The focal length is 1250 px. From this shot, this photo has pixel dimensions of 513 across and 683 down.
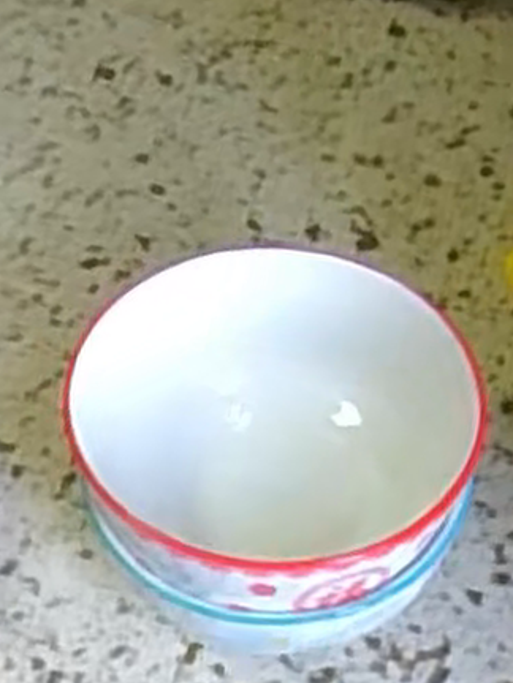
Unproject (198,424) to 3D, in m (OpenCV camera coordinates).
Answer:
(-0.020, 0.029, 0.430)

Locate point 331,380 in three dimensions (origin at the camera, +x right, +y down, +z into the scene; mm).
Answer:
(26, 14, 433)

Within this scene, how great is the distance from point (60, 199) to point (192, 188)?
5.8cm

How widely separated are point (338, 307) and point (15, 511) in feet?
0.474

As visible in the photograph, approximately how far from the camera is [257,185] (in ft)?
1.880

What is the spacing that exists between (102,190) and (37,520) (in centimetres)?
17.3

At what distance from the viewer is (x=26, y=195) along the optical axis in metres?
0.570

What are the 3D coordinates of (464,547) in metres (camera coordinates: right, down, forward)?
(0.076, 0.076, 0.450)

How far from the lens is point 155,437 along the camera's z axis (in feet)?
1.383

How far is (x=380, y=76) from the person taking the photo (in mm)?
624

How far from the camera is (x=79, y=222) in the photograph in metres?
0.561

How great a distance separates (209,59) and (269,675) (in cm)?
33.4

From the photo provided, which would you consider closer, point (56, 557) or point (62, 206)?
point (56, 557)

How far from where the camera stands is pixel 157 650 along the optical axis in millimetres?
426

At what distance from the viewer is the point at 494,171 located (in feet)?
1.889

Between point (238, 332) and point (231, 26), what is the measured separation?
268 millimetres

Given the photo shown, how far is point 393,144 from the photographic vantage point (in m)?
0.592

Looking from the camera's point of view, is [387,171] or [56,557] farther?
[387,171]

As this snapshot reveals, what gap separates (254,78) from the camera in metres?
0.624

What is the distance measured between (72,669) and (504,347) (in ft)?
0.710
